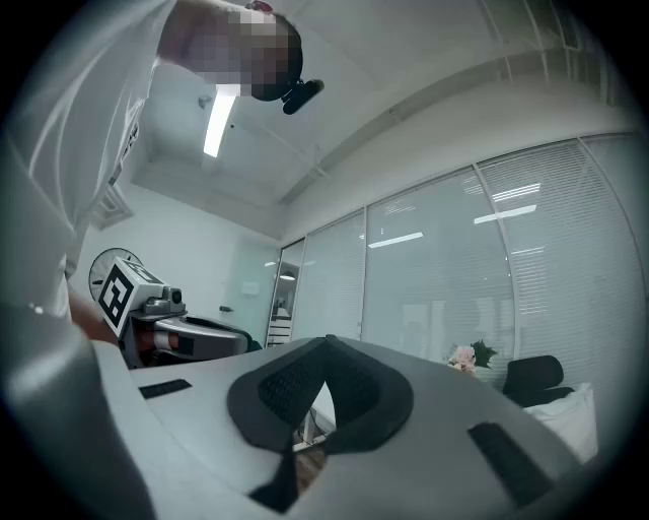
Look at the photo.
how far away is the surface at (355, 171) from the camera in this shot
The camera is separated from the surface at (355, 171) by 1.85m.
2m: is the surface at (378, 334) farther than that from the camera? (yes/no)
no
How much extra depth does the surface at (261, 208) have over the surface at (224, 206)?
The distance from the camera to the surface at (261, 208) exceeds that to the surface at (224, 206) by 0.46m.
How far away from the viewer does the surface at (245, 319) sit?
The distance between the lens and the surface at (245, 319) is 2.27m.
